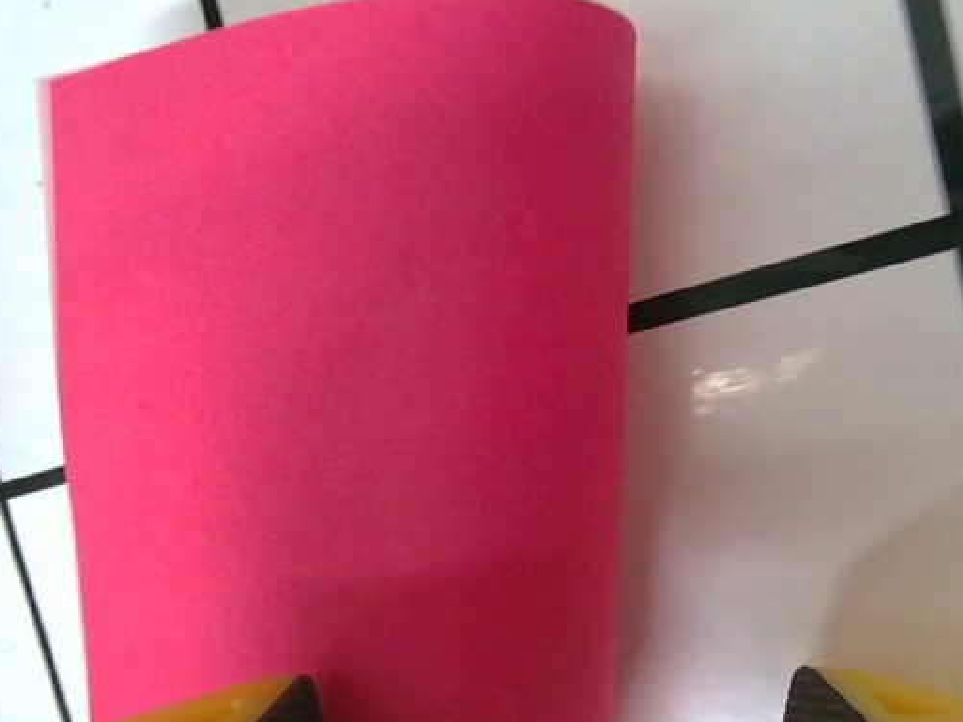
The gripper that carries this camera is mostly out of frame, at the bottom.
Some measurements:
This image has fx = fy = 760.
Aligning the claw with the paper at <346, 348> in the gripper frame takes 1.0 inches to the left and 1.6 inches up.
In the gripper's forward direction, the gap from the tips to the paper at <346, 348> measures 0.6 inches.
